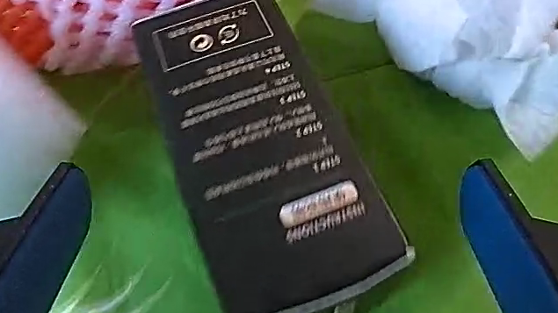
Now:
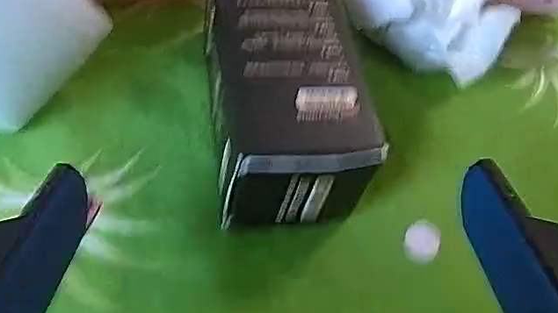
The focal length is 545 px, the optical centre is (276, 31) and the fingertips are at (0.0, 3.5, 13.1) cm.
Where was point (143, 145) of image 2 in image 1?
[147, 258]
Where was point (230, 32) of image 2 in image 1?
[180, 137]
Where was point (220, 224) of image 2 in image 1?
out of view
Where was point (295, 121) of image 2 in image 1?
[288, 243]
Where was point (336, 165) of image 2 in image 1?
[355, 291]
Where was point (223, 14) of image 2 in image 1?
[166, 113]
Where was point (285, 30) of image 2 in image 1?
[244, 118]
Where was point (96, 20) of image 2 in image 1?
[60, 123]
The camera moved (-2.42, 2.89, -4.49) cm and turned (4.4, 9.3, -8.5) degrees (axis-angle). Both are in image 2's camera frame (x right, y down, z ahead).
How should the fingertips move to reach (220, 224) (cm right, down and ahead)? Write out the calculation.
Match in image 1: out of view, so can't triangulate
Depth ≈ 15.3 cm
Right of the camera ≈ -1.7 cm
Down from the camera ≈ 5.7 cm
From the fingertips = (right, down, depth) - fingertips = (-1.7, 5.7, 15.3) - (0.0, 3.5, 13.1) = (-1.7, 2.2, 2.2) cm
Between the fingers? no
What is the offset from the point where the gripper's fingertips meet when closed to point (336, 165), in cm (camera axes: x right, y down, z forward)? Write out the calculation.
Match in image 1: (355, 291)
Lens distortion: too large to triangulate
Depth ≈ 13.6 cm
Right of the camera = (x - centre x) * depth / focal length = (336 - 276) * 13.6 / 545 = 1.5 cm
Down from the camera = (y - centre y) * depth / focal length = (165 - 31) * 13.6 / 545 = 3.3 cm
From the fingertips = (right, down, depth) - fingertips = (1.5, 3.3, 13.6) - (0.0, 3.5, 13.1) = (1.5, -0.2, 0.5) cm
Between the fingers? maybe
